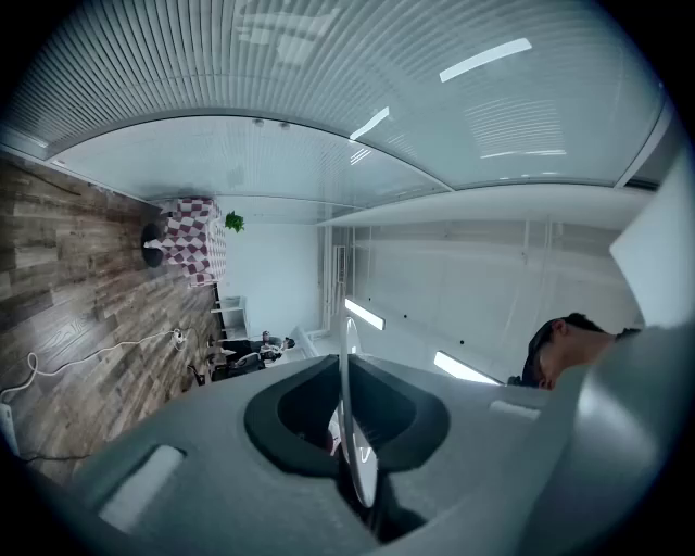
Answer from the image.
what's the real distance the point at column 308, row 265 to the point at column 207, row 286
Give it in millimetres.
about 2458 mm
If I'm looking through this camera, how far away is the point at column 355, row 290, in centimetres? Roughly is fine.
about 430 cm
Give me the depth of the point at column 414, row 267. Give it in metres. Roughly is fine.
about 2.71 m
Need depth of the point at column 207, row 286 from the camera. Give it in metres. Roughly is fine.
about 2.81 m
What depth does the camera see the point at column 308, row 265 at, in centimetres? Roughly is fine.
about 433 cm
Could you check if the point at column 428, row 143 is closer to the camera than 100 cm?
yes
